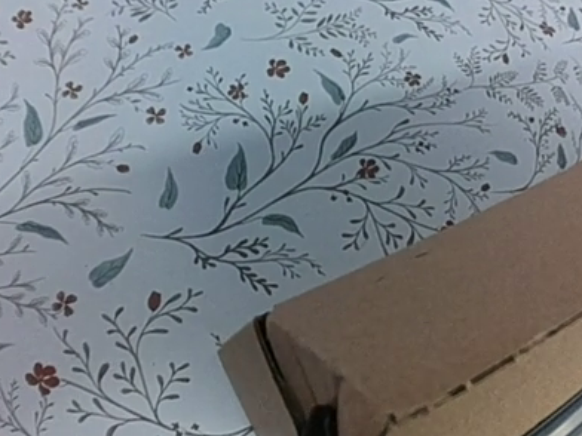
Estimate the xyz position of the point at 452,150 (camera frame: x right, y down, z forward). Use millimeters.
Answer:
(118, -49, 357)

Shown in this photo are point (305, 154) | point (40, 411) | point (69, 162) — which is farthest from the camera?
point (305, 154)

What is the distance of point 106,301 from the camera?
0.282 m

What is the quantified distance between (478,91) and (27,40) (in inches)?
13.81

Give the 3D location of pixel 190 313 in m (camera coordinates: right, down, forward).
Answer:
(-0.059, 0.056, 0.290)

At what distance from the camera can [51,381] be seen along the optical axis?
0.860 ft

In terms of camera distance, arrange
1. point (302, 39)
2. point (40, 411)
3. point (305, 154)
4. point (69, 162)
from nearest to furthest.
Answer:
point (40, 411) < point (69, 162) < point (305, 154) < point (302, 39)

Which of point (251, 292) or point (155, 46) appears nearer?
point (251, 292)

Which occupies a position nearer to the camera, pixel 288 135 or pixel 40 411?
pixel 40 411

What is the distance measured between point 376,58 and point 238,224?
16.9cm

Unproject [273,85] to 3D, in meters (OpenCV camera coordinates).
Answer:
(-0.013, -0.092, 0.344)

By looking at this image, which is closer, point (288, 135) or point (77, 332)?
point (77, 332)

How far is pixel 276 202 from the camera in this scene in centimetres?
32.0

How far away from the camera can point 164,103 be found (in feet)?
1.066

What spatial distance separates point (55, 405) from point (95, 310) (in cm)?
6.2

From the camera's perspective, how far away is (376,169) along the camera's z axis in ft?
1.116

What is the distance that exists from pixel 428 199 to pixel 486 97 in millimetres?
111

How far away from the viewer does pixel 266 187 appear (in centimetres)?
32.2

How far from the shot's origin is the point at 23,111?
0.303 metres

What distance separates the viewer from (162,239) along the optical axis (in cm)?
29.9

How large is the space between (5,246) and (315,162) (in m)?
0.207

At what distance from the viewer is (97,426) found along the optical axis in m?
0.260

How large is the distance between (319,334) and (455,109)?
31.9 centimetres
